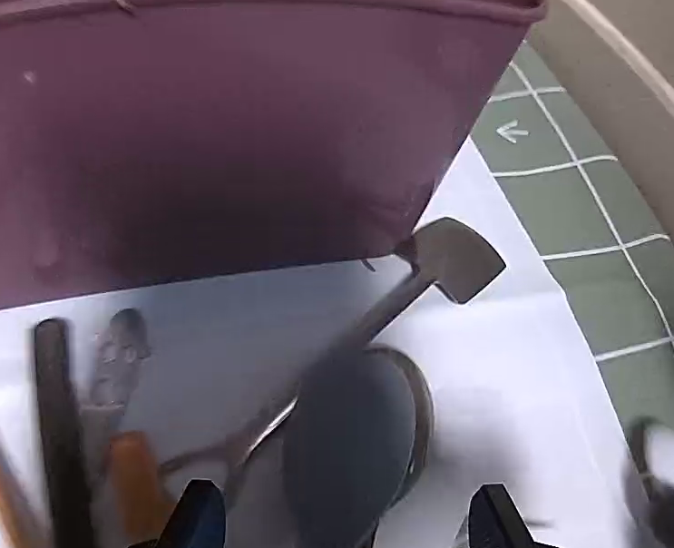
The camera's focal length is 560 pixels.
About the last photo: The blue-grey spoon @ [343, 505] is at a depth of 138 mm.
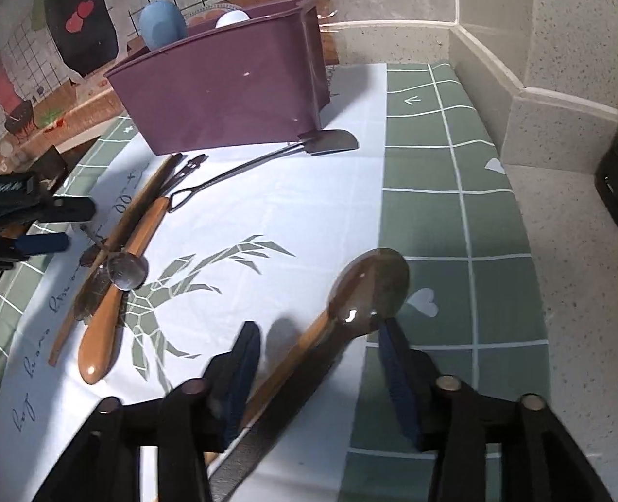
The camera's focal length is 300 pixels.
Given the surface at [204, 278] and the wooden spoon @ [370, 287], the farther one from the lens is the surface at [204, 278].
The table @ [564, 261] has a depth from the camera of 124 mm.
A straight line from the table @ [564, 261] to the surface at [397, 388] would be 130 mm long.
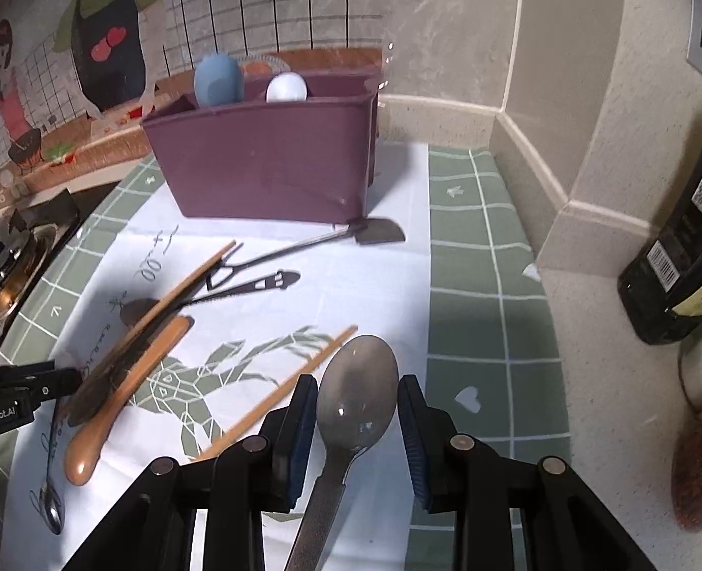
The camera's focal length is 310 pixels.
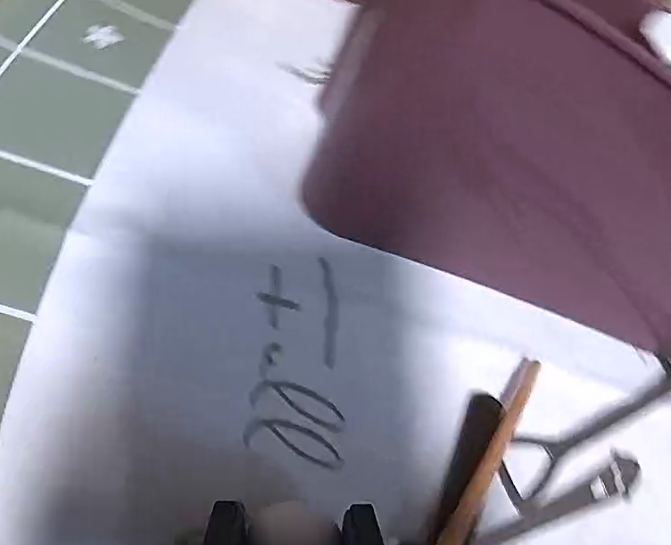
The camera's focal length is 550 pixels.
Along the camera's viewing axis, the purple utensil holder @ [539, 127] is 133 mm out.
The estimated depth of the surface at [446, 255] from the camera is 182 mm.
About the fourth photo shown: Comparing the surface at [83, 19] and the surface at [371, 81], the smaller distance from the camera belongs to the surface at [371, 81].
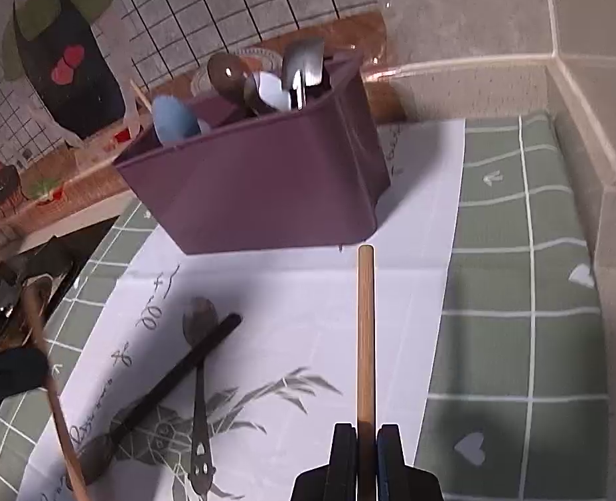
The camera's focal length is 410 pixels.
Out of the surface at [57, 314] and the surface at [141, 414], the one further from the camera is the surface at [57, 314].
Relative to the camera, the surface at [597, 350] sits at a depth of 148 mm.
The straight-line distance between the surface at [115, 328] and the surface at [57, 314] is 106 mm.
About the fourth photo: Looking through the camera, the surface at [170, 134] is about 178 mm away.
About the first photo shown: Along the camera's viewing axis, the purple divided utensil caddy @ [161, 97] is 114 mm out.
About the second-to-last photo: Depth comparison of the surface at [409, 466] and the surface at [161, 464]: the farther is the surface at [409, 466].
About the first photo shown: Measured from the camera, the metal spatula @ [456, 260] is 208 mm away.
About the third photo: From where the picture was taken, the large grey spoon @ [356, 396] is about 111 mm away.
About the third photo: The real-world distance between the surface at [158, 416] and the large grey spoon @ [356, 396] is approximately 128 mm.
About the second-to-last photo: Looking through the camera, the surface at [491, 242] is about 173 mm away.
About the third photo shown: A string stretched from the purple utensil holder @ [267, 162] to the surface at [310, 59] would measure 196 mm.
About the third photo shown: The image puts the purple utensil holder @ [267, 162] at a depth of 208 mm.
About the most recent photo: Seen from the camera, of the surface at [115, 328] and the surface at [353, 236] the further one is the surface at [115, 328].
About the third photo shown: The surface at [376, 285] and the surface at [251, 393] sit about 104 mm from each other.
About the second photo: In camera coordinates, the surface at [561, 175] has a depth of 158 mm.
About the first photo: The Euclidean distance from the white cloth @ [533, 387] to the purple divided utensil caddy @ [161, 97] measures 149 mm.
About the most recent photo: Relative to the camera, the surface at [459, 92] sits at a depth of 339 mm.
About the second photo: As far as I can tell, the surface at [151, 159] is 266 mm from the camera.
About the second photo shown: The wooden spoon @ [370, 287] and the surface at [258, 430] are 80 mm apart.
